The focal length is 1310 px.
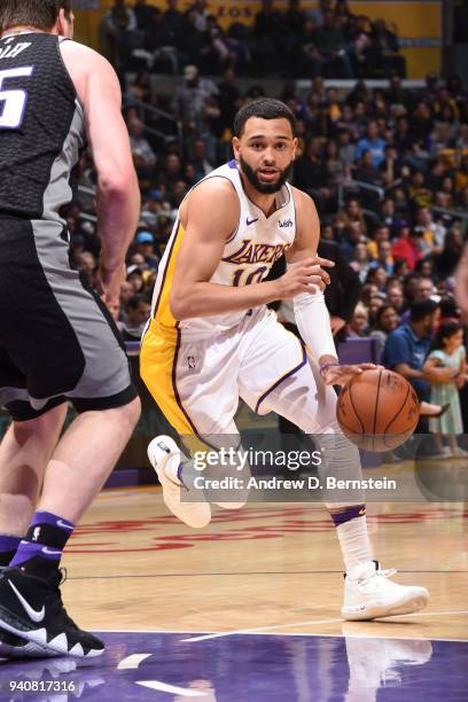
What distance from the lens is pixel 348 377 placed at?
16.4ft

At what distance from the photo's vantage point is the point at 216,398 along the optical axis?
17.9 ft

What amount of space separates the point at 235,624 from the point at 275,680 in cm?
95

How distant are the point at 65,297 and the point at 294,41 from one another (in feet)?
57.9

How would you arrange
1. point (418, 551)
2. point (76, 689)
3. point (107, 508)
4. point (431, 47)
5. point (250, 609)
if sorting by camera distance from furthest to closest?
1. point (431, 47)
2. point (107, 508)
3. point (418, 551)
4. point (250, 609)
5. point (76, 689)

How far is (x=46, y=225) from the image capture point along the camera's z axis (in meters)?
3.71

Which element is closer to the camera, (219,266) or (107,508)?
(219,266)

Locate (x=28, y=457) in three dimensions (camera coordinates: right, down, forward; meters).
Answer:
(-0.64, 0.33, 4.05)

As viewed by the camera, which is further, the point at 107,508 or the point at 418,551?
the point at 107,508

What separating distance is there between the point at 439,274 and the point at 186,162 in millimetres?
3682

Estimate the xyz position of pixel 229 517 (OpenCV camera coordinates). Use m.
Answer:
(-0.03, 1.08, 8.45)

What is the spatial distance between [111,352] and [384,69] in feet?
60.5

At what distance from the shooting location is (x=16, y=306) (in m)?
3.62

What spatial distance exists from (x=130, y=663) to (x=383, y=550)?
299cm

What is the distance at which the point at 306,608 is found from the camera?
4.90 metres

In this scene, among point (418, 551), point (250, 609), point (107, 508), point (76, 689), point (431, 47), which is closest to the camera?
point (76, 689)

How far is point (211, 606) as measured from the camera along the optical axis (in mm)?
4949

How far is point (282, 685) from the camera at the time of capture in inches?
139

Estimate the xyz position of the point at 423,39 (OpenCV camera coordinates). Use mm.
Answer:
(3398, -5574, 23359)

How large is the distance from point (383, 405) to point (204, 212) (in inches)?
45.2

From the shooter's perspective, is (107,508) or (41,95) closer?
(41,95)

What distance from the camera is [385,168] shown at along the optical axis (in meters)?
18.9

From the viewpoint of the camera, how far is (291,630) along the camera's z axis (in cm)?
441
